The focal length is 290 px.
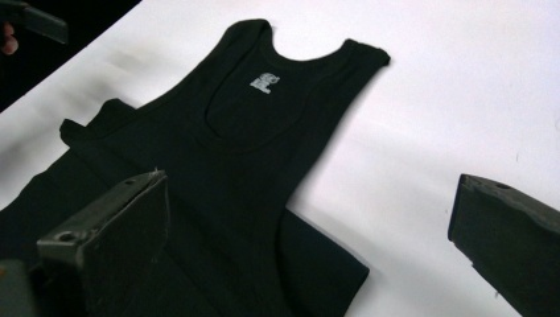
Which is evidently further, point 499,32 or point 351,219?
point 499,32

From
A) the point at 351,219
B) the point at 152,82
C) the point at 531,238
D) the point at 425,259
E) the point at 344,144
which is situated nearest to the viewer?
the point at 531,238

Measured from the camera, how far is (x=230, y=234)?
0.213 m

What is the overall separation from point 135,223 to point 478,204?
92 mm

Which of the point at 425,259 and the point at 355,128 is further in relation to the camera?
the point at 355,128

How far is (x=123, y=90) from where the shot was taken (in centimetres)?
38.7

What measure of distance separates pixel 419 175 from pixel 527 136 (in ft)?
0.248

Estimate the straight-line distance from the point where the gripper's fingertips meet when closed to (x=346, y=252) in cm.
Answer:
9.5

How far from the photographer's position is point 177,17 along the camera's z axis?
0.456 meters

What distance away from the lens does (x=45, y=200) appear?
31.2cm

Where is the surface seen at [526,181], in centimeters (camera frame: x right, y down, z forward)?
(15.5, 1.5, 17.9)

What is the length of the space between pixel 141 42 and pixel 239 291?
41.7cm

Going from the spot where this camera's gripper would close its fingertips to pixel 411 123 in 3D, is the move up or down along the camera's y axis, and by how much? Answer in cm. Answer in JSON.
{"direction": "up", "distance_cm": 3.4}

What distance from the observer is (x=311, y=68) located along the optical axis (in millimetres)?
291

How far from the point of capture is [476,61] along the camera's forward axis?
0.240 meters

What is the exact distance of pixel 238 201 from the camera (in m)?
0.226

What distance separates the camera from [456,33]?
0.263 metres

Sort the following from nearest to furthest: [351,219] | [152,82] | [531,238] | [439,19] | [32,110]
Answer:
[531,238], [351,219], [439,19], [152,82], [32,110]

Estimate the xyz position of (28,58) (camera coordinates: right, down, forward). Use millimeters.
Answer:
(-448, -178, 509)

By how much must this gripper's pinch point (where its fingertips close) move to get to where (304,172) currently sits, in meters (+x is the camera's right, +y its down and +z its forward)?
(0.011, 0.004, 0.113)

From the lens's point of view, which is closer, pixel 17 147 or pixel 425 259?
pixel 425 259

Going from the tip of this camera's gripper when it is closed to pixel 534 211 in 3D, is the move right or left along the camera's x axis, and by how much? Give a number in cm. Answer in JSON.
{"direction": "right", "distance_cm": 5.0}

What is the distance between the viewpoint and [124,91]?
384 mm

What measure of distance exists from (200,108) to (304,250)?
0.193 meters

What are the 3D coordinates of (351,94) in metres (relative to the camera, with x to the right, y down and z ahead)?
(0.064, -0.057, 0.254)

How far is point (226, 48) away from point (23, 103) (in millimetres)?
374

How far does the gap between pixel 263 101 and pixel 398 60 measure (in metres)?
0.133
